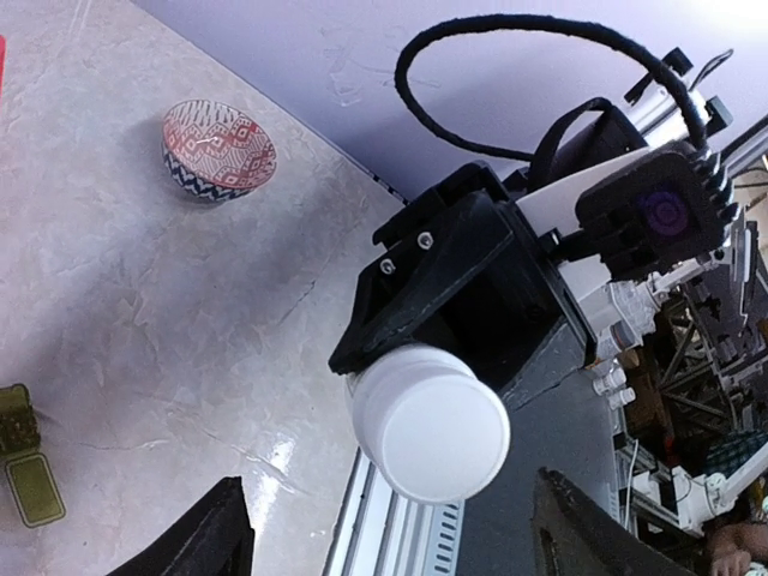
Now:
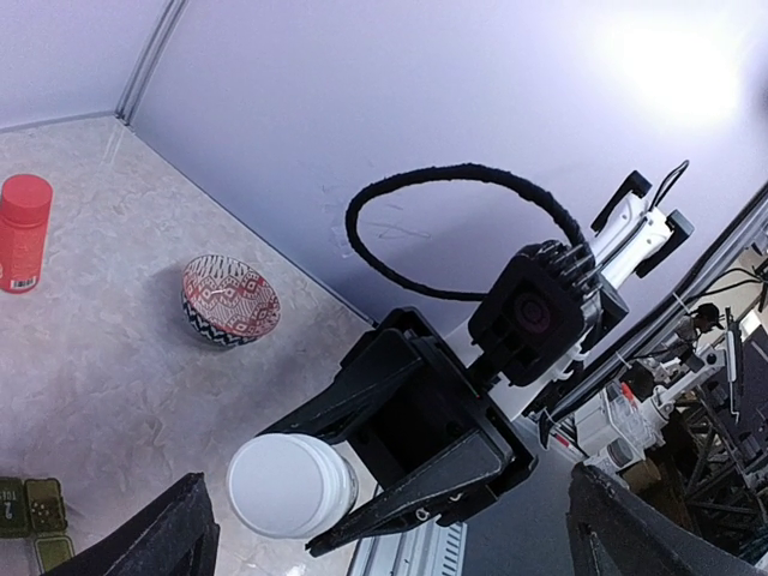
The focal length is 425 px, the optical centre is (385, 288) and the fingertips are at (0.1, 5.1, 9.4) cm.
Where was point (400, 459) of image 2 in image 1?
[463, 343]
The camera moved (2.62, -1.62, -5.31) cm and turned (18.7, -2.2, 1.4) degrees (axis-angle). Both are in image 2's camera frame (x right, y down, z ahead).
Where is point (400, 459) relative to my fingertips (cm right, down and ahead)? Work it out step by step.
Same point in image 1: (463, 343)
Lens distortion: small
Without the rotation = (463, 343) rotated by (-18.7, 2.2, -1.4) degrees = (492, 495)
Disparity in x = 492 - 400 = 92 px
Pixels from centre = 492 - 385 = 107 px
Depth = (focal length × move right - pixels from centre × move ahead) / disparity = (425 × 2.62 - 107 × (-5.31)) / 92 = (1113.5 - (-568.17)) / 92 = 1681.67 / 92 = 18.3 cm
Right of the camera ≈ 0.7 cm
Down from the camera ≈ 7.8 cm
From the fingertips = (right, down, depth) - fingertips = (0.7, 7.8, 18.3) - (0.1, 5.1, 9.4) = (0.6, 2.7, 8.9) cm
Would closing now pinch that exact spot? no
